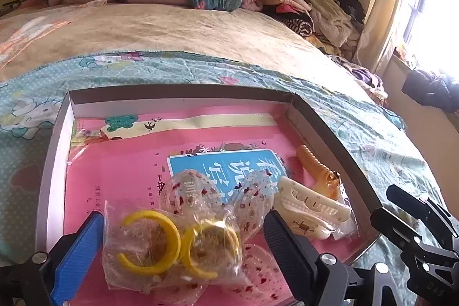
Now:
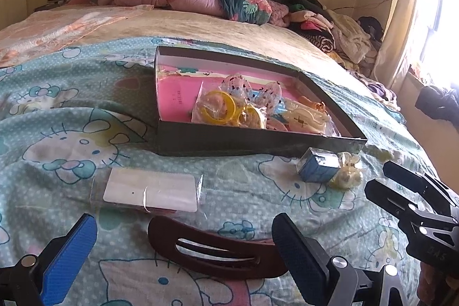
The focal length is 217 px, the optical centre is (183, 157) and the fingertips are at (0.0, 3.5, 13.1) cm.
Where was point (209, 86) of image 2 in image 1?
[151, 158]
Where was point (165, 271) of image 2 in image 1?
out of view
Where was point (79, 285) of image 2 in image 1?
out of view
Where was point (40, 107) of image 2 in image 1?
out of view
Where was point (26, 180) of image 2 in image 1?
out of view
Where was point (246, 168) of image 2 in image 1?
out of view
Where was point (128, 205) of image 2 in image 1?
out of view
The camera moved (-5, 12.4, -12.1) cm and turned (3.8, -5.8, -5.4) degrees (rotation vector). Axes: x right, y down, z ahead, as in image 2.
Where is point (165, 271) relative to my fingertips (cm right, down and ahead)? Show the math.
Same point in image 1: out of view, so can't triangulate
Estimated depth ~ 13.4 cm
Right of the camera ~ -1.2 cm
Down from the camera ~ 7.8 cm
From the fingertips = (right, down, depth) - fingertips = (-1.2, 7.8, 13.4) - (0.0, 3.5, 13.1) = (-1.2, 4.3, 0.3) cm
If I closed now, would that point be between the fingertips? no
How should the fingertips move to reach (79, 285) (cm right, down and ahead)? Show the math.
Same point in image 1: out of view, so can't triangulate
Estimated depth ~ 11.8 cm
Right of the camera ~ -7.2 cm
Down from the camera ~ 8.9 cm
From the fingertips = (right, down, depth) - fingertips = (-7.2, 8.9, 11.8) - (0.0, 3.5, 13.1) = (-7.2, 5.4, -1.3) cm
If I closed now, would that point be between the fingertips? no
